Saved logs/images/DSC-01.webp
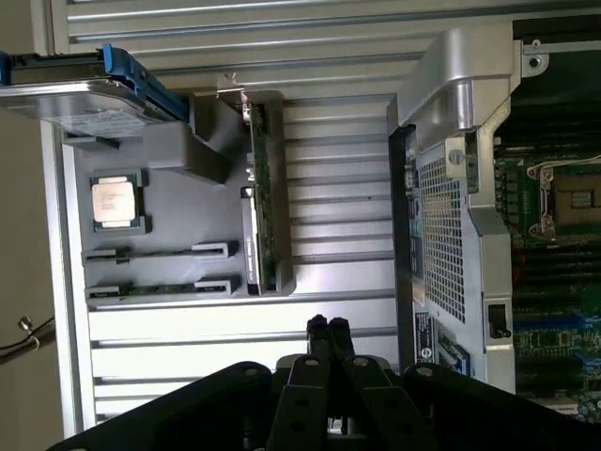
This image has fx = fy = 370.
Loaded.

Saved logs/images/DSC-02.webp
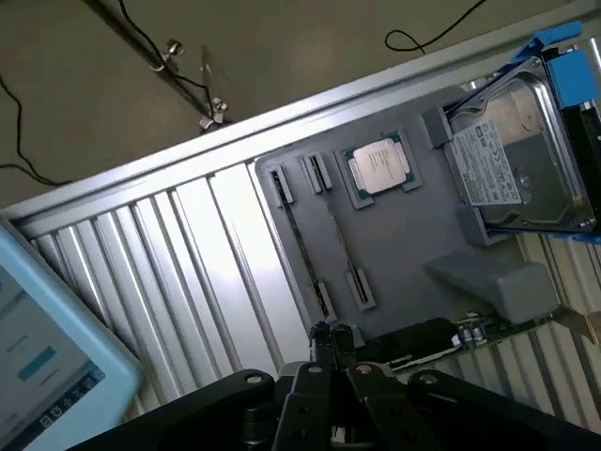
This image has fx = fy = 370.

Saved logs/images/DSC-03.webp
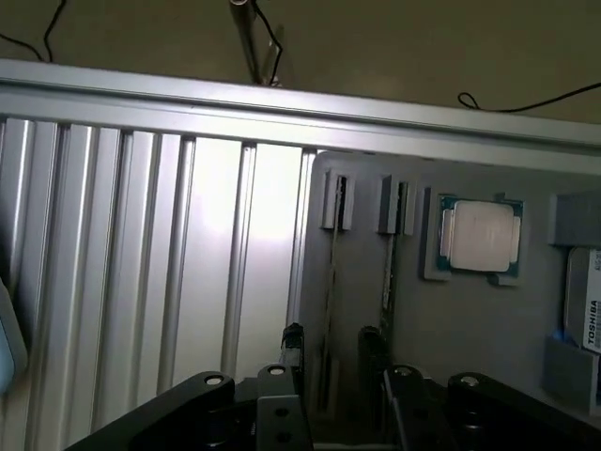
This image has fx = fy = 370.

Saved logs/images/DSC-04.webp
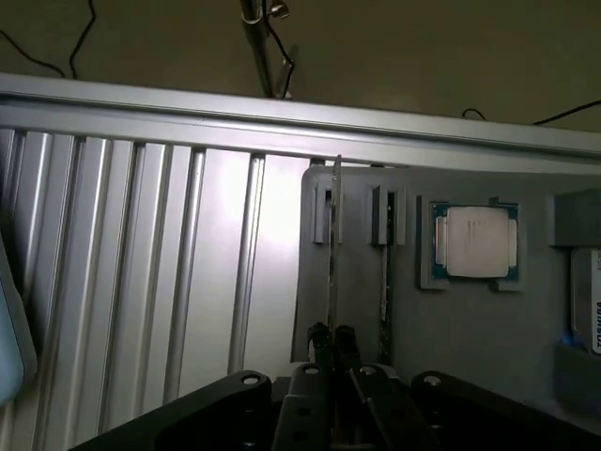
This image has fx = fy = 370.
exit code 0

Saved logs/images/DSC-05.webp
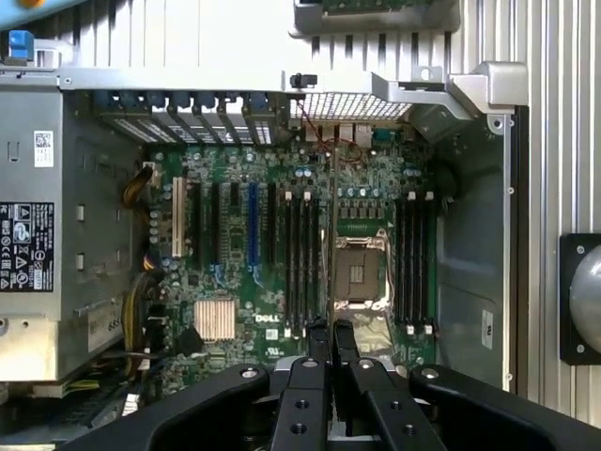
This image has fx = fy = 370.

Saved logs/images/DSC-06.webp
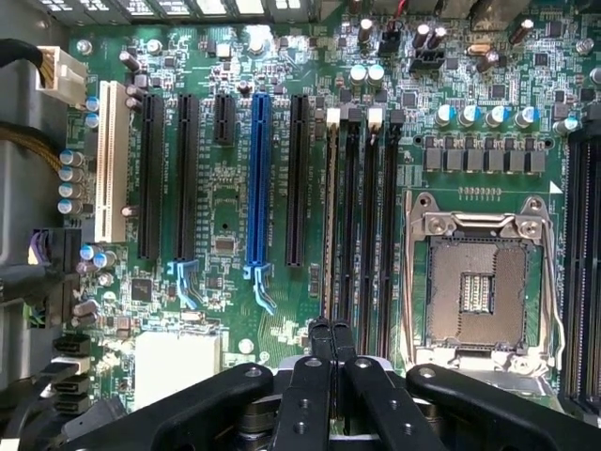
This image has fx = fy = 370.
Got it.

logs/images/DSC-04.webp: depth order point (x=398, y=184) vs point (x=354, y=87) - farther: Point (x=354, y=87).
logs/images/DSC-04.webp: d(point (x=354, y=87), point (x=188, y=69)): 0.511 metres.
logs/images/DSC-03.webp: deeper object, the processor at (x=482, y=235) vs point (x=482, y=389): The processor at (x=482, y=235).
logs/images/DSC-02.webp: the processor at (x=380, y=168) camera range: 0.328 metres.
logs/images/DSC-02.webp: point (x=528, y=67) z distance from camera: 0.202 metres.
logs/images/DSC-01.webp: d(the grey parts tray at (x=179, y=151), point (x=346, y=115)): 0.193 metres.
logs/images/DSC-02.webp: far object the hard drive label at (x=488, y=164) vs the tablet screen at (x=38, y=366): The tablet screen.
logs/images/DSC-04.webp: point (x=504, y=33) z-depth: 1.148 metres.
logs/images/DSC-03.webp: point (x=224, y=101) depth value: 0.238 metres.
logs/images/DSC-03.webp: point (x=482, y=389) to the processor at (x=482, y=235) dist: 0.149 metres.
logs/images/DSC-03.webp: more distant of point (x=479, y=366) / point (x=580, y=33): Point (x=580, y=33).
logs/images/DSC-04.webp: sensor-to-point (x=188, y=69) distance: 1.124 metres.
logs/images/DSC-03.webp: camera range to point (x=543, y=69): 1.138 metres.
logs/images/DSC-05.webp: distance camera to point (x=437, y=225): 0.420 metres.
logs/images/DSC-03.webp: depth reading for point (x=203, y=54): 1.088 metres.
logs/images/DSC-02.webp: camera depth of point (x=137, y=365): 0.325 metres.
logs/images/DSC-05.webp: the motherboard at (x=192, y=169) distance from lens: 0.411 metres.
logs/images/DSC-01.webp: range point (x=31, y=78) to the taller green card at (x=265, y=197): 0.180 metres.
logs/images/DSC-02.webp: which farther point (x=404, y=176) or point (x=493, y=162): Point (x=404, y=176).
